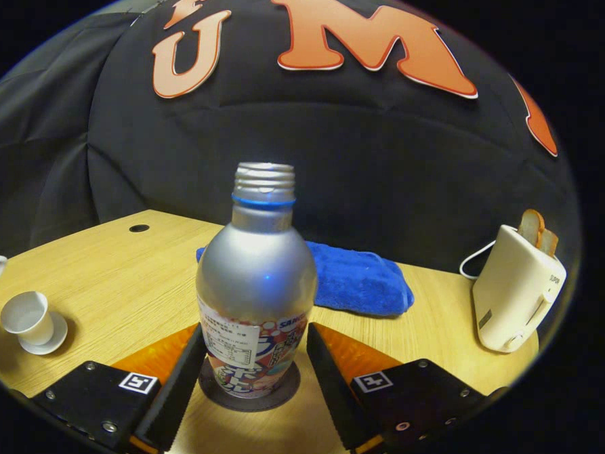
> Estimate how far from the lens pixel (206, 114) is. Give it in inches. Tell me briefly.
Seen from the camera, pixel (206, 114) lies at a depth of 14.0 inches.
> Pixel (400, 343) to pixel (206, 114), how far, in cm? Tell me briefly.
The real-world distance between pixel (400, 343) and pixel (206, 114) is approximately 54.8 centimeters.
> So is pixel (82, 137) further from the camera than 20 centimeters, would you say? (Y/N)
Y
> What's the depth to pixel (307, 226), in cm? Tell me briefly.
Looking through the camera, pixel (307, 226) is about 42.4 centimeters away.
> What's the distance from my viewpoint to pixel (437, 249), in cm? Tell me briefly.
The camera is separated from pixel (437, 249) by 37.3 centimeters.
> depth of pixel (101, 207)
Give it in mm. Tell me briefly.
The z-distance from the camera to pixel (101, 207) is 545 millimeters.
